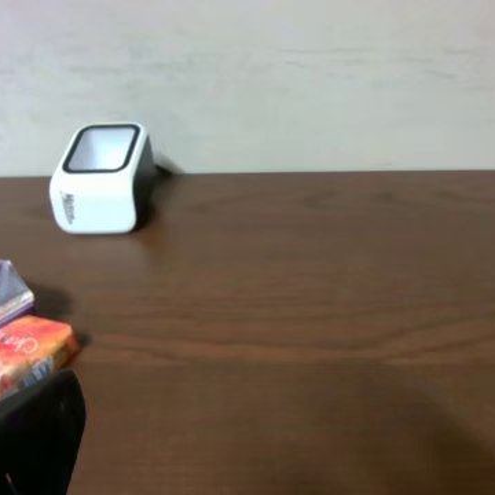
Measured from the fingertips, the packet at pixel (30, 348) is 0.271 m away.
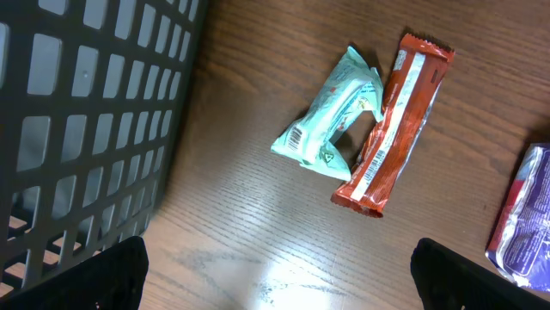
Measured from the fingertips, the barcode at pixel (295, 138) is 0.175 m away.
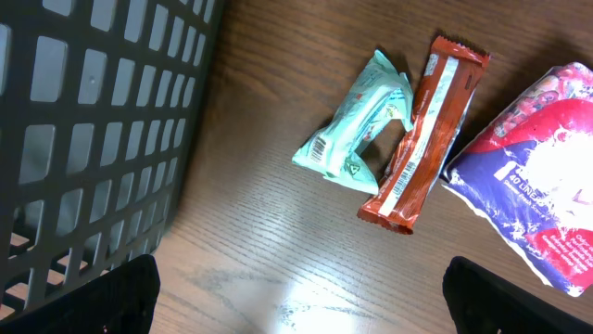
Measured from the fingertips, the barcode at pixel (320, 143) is 0.174 m away.
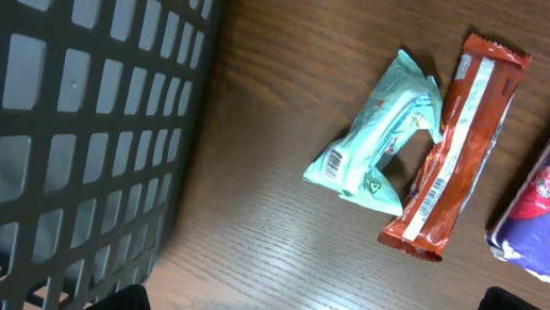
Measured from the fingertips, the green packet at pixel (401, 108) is 0.179 m away.
